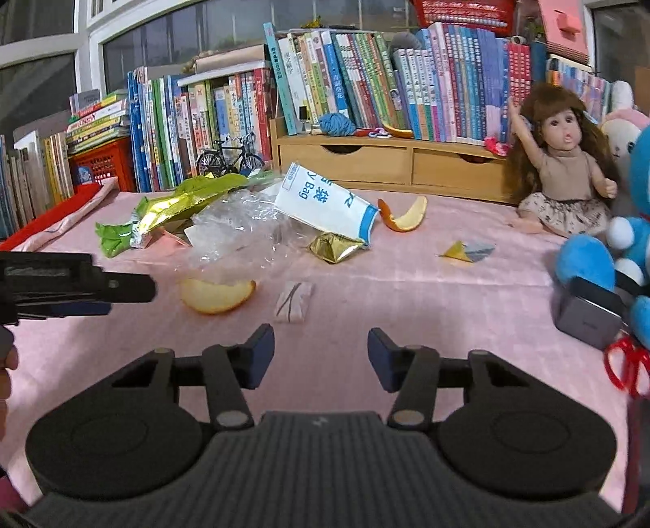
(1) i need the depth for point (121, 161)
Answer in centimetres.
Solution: 56.7 centimetres
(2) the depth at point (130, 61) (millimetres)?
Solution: 700 millimetres
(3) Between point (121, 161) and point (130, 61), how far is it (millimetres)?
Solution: 488 millimetres
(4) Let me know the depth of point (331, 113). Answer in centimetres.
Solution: 54.4 centimetres
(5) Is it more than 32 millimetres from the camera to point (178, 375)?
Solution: yes
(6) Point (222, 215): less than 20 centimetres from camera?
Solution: no
